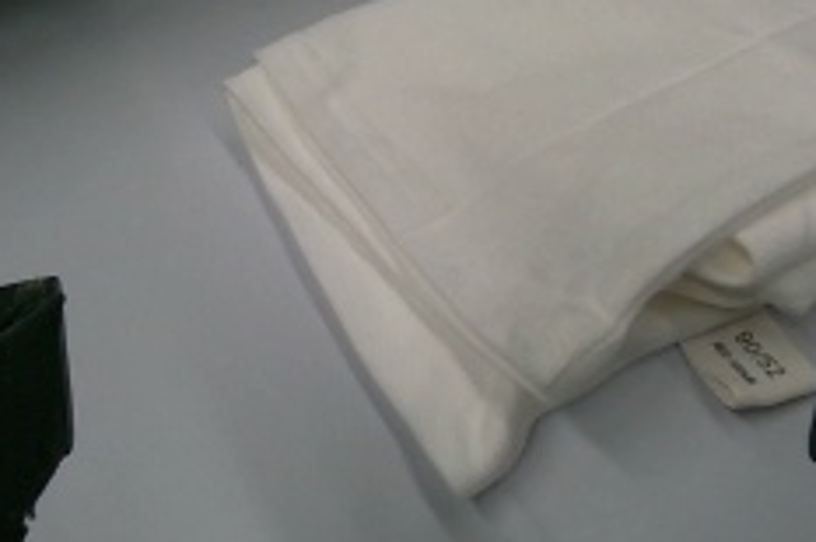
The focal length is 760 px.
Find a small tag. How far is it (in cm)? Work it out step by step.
Location: (747, 354)
Opposite edges: (706, 384), (797, 349)
Size in pixels = √((797 - 706)² + (384 - 349)²) = 97 px
Real size ≈ 2.1 cm
Distance from the camera = focal length · real size / size in pixels = 760 · 2.1 / 97 = 16.5 cm
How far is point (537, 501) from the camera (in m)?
0.158
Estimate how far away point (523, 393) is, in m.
0.155
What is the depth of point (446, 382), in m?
0.166
